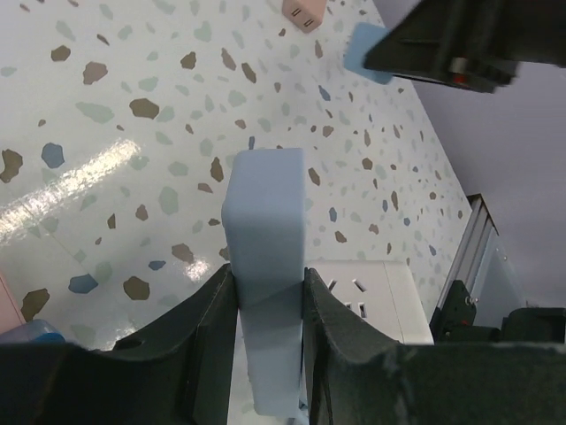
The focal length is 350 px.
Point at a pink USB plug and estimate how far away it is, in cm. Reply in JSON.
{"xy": [305, 13], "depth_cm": 36.0}
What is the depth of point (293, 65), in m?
0.36
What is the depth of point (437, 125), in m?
0.59
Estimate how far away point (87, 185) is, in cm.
22.1
